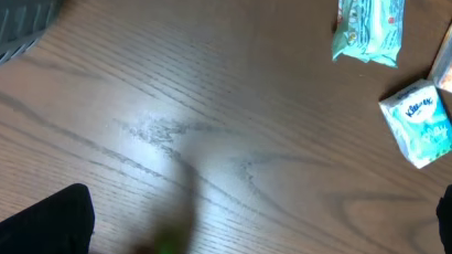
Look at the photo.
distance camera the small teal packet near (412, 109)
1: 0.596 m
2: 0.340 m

2

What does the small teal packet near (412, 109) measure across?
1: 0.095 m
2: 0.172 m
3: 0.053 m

3

